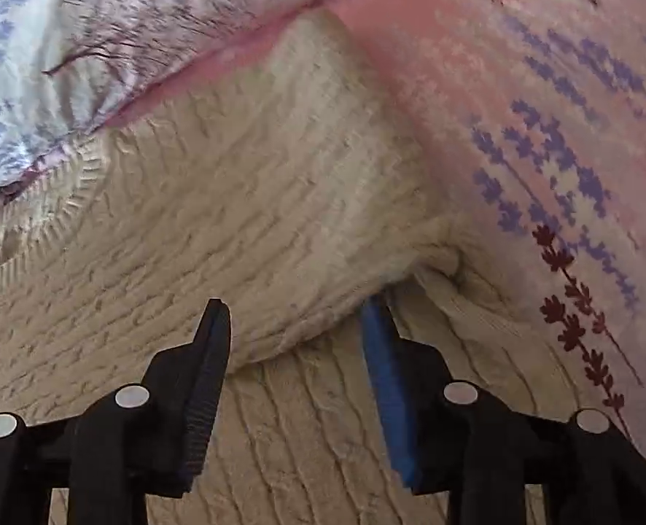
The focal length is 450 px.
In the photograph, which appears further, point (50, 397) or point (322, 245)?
point (50, 397)

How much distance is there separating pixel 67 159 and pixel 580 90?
32.2 cm

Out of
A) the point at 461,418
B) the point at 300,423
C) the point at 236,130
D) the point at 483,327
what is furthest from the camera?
the point at 236,130

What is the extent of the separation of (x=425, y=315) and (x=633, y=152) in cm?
11.0

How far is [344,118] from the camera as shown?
0.178 m

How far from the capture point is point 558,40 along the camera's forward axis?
18.0 cm

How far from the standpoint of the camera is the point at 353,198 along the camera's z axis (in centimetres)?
16.4

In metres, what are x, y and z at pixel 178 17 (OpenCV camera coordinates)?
(-0.081, -0.136, 0.215)

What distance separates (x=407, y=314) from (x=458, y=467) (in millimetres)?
82

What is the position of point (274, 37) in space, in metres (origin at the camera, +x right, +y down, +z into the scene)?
(-0.029, -0.138, 0.251)

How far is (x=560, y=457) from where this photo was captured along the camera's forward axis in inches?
2.75

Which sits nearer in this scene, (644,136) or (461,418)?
(461,418)

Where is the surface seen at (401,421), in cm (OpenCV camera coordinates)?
(1.5, 3.0, 8.1)

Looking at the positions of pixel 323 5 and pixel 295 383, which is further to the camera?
pixel 323 5

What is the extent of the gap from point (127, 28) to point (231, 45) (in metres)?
0.067

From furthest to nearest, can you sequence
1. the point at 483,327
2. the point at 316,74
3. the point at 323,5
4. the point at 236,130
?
the point at 323,5
the point at 236,130
the point at 316,74
the point at 483,327

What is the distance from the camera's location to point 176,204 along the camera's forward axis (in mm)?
221

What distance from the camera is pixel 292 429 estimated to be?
15.6 cm

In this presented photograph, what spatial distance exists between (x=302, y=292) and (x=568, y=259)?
0.098 m

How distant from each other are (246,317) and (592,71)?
188mm

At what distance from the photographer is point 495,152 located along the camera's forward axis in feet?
0.570

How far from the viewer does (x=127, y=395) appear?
78 millimetres

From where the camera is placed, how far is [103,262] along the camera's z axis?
0.751 ft
